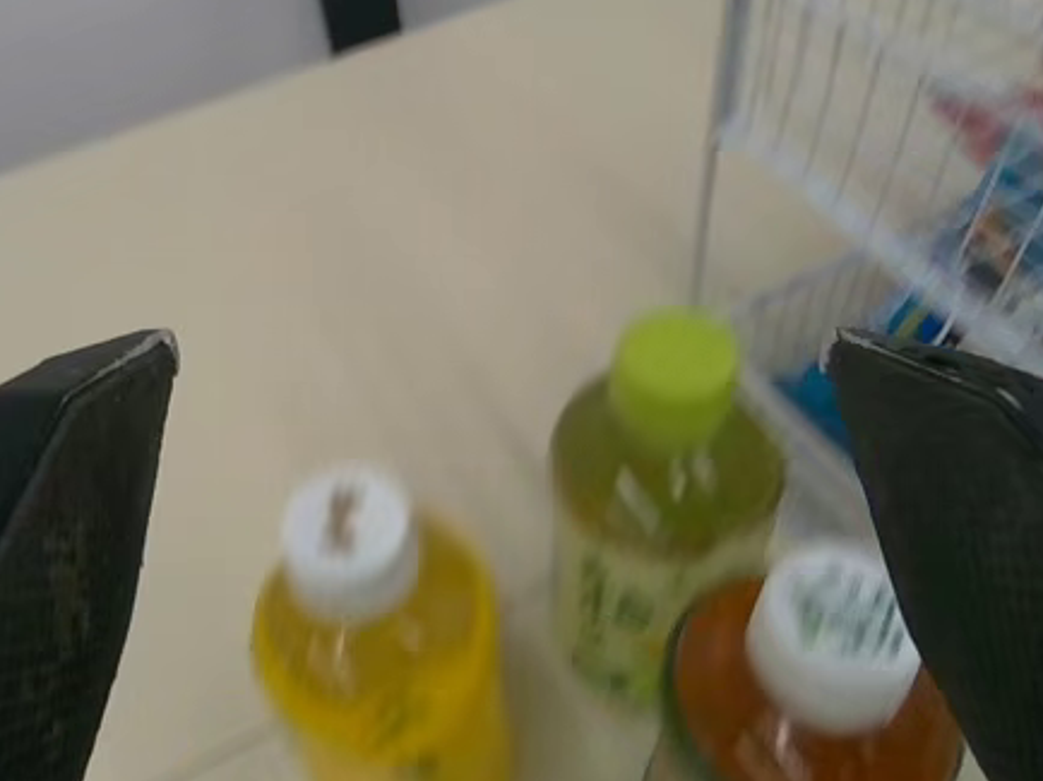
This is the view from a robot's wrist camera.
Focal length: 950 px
- Picture this frame reflected across its horizontal center line. On which side of the green-capped bottle located at [666, 472], left or right, does the white cap located at [827, 640] land?
= right
- If the green-capped bottle located at [666, 472] were pushed sideways until it fit snugly against the white cap located at [827, 640], which way would it travel in the photo, right or left?
= right
